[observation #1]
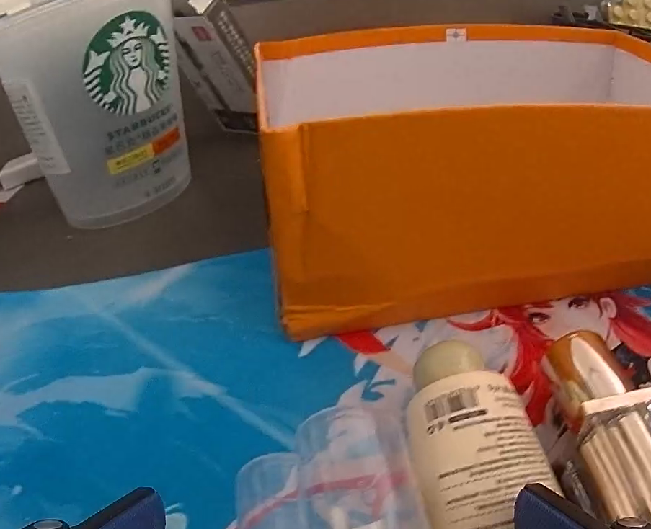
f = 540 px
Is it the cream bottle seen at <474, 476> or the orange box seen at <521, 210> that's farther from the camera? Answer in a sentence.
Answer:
The orange box is more distant.
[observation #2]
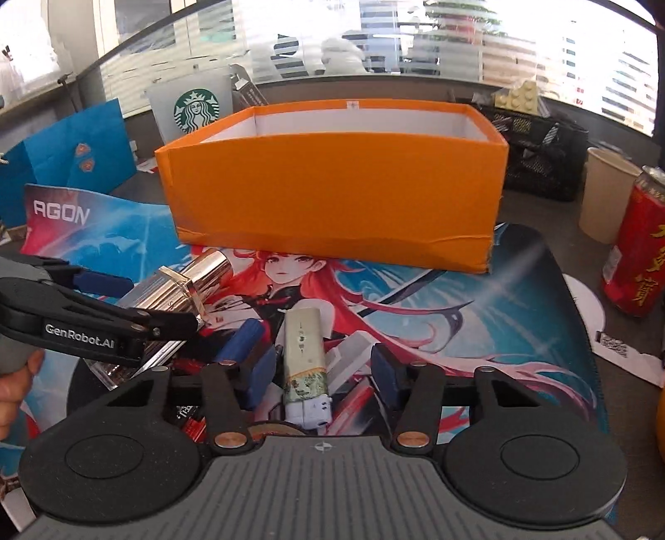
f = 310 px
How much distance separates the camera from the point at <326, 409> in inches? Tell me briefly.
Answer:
Roughly 5.6 in from the viewpoint.
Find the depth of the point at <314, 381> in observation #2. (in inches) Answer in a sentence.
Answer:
The camera is 6.1 in from the point at <314, 381> in observation #2.
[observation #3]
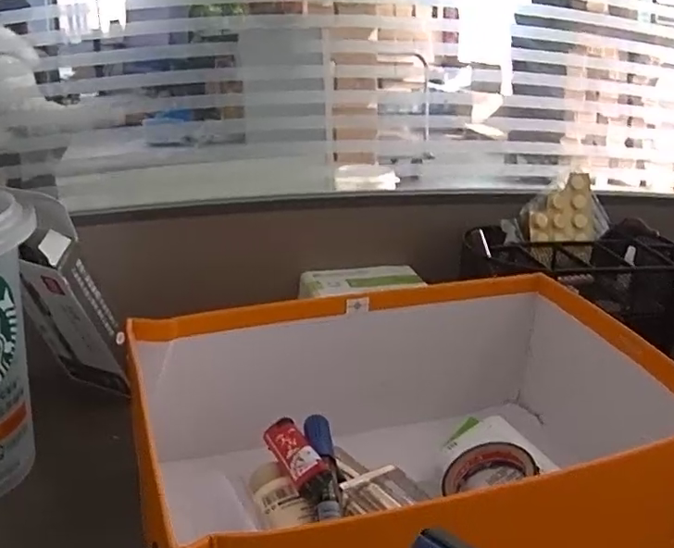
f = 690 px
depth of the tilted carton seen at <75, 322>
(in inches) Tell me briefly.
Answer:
About 17.4 in from the camera.
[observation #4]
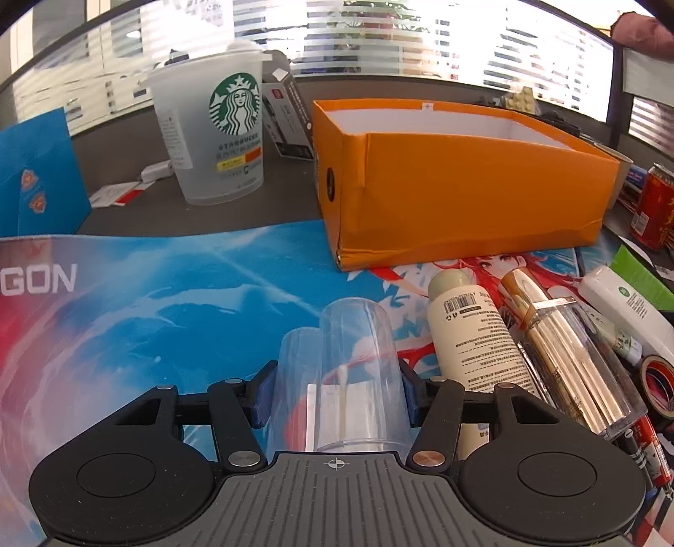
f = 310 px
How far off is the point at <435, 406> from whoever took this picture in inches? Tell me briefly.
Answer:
3.2 in or so.
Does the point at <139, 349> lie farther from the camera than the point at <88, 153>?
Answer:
No.
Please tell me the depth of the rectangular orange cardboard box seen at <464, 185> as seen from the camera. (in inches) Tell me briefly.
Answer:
7.8 in.
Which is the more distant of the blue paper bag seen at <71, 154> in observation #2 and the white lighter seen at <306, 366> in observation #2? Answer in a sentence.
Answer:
The blue paper bag is farther.
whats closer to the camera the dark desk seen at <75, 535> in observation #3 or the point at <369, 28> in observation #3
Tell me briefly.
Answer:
Should be the dark desk seen at <75, 535> in observation #3.
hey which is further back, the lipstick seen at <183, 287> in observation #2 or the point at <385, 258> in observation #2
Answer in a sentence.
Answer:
The point at <385, 258> in observation #2, it's more distant.
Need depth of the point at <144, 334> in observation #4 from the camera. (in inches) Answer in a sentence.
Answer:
The camera is 7.5 in from the point at <144, 334> in observation #4.
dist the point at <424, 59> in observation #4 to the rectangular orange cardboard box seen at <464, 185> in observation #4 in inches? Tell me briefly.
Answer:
Looks like 14.7 in.
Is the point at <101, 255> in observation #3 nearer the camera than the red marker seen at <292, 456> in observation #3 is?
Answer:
No.
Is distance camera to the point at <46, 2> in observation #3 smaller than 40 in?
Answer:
Yes.
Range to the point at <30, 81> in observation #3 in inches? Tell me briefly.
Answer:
About 18.3 in.
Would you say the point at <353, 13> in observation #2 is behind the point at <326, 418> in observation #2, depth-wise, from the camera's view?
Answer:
Yes.
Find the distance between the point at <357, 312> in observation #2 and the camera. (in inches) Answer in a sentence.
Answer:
It's roughly 8.1 in from the lens.
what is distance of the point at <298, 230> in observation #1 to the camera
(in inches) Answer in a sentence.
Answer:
It's roughly 8.4 in from the lens.
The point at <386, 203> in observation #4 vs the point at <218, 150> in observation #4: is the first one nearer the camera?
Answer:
Yes.
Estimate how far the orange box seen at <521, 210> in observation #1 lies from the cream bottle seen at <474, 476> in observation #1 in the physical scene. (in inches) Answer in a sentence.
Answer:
I'd say 4.6 in.
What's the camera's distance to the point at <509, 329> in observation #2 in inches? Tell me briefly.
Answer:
Close to 6.9 in.
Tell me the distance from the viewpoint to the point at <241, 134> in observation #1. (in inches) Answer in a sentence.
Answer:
The camera is 19.7 in from the point at <241, 134> in observation #1.
